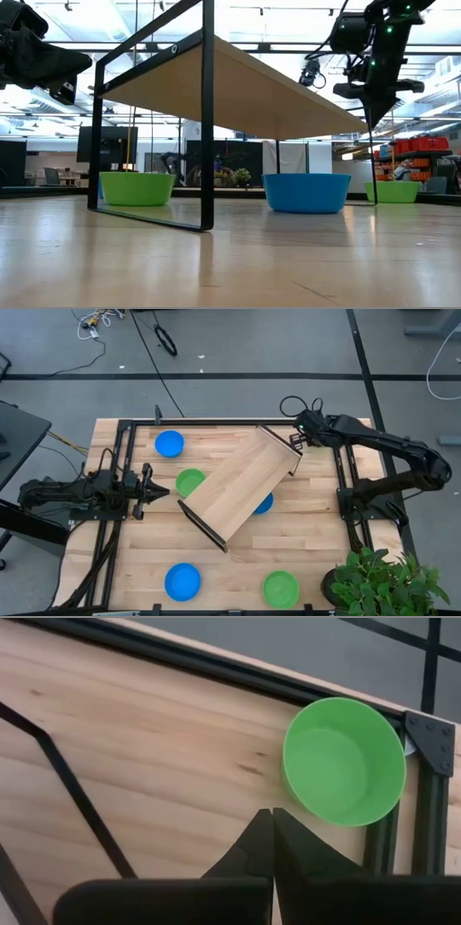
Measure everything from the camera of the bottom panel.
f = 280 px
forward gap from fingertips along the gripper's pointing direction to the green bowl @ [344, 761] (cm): 18.1
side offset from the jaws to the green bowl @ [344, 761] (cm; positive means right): 9.3
